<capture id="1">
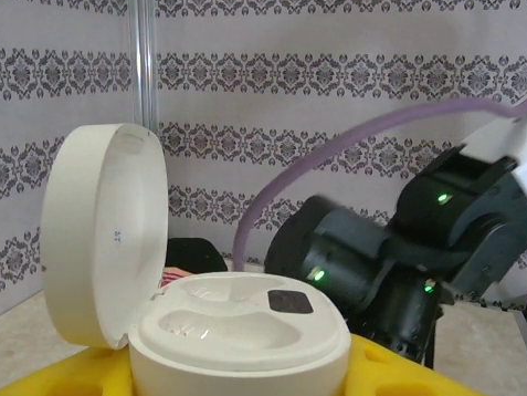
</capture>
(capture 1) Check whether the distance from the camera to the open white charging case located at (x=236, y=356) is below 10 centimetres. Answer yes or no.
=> yes
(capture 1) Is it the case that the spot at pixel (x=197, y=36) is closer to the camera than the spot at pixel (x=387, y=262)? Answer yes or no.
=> no
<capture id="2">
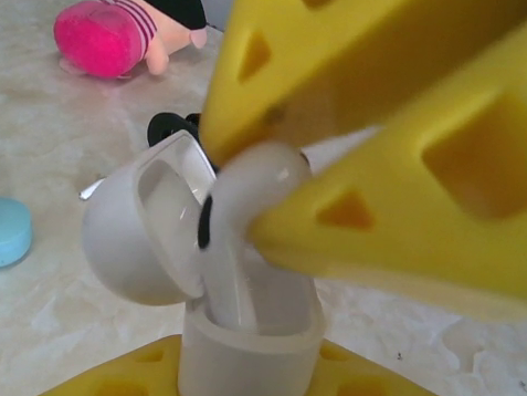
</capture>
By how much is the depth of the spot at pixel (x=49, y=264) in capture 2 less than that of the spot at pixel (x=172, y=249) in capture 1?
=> 40.2 centimetres
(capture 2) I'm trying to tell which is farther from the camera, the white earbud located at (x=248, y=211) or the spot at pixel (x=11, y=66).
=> the spot at pixel (x=11, y=66)
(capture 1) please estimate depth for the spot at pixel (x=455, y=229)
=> around 27.4 centimetres
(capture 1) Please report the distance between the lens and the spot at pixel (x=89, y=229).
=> around 7.2 centimetres
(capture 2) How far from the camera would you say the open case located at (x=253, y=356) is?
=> around 5.6 centimetres
